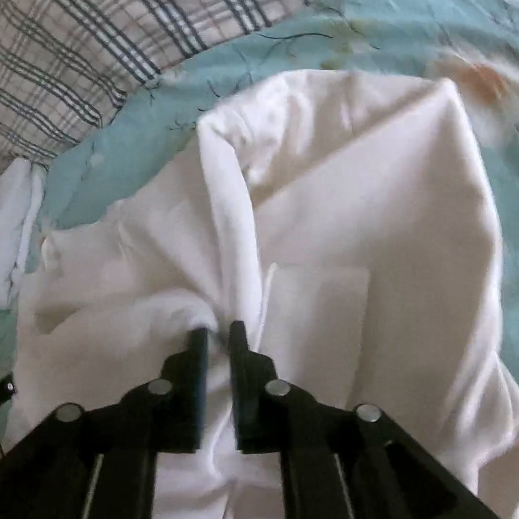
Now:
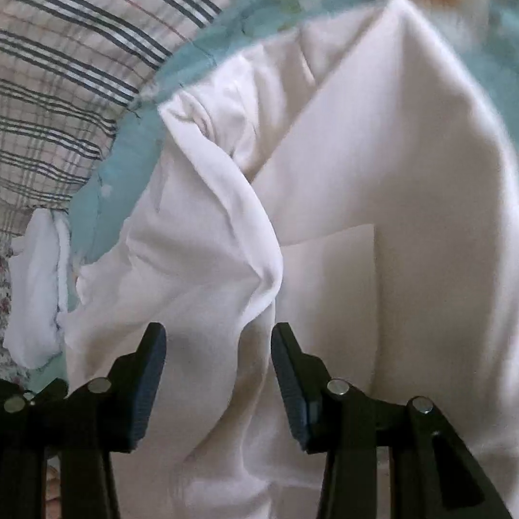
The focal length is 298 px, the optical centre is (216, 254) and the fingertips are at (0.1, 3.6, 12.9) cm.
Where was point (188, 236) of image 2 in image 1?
[181, 236]
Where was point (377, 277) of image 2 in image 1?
[365, 317]
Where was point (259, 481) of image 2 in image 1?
[216, 478]
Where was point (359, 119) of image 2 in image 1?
[381, 177]
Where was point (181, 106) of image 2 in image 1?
[224, 122]
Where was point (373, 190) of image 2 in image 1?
[377, 242]
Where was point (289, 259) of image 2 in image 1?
[281, 280]
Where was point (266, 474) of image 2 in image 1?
[226, 472]
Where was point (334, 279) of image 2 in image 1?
[323, 309]
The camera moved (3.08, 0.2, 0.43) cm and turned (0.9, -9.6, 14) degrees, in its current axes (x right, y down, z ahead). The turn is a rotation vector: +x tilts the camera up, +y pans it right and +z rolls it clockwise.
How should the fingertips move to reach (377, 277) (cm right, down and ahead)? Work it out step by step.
Same point in image 1: (365, 317)
Lens distortion: noticeable, but triangulation still works here
Corrected for the turn = (365, 317) rotated by (-0.9, 9.6, -14) degrees = (447, 280)
Disparity in x = 447 - 377 = 70 px
Pixels from centre = 447 - 216 = 231 px
Depth = (focal length × move right - pixels from centre × move ahead) / disparity = (298 × 3.08 - 231 × 0.43) / 70 = (917.84 - 99.33) / 70 = 818.51 / 70 = 11.7 cm
Right of the camera ≈ 7.1 cm
Down from the camera ≈ 1.0 cm
From the fingertips = (right, down, depth) - fingertips = (7.1, 1.0, 11.7) - (0.1, 3.6, 12.9) = (7.0, -2.6, -1.2) cm
Is that point where the fingertips would close? no
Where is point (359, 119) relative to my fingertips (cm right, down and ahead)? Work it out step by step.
Same point in image 1: (381, 177)
Lens distortion: noticeable, but triangulation still works here
Corrected for the turn = (381, 177) rotated by (-0.9, 9.6, -14) degrees = (425, 126)
Disparity in x = 425 - 359 = 66 px
Pixels from centre = 425 - 216 = 209 px
Depth = (focal length × move right - pixels from centre × move ahead) / disparity = (298 × 3.08 - 209 × 0.43) / 66 = (917.84 - 89.87) / 66 = 827.97 / 66 = 12.5 cm
Right of the camera ≈ 7.1 cm
Down from the camera ≈ -6.8 cm
From the fingertips = (right, down, depth) - fingertips = (7.1, -6.8, 12.5) - (0.1, 3.6, 12.9) = (7.0, -10.4, -0.4) cm
Is that point where the fingertips would close? no
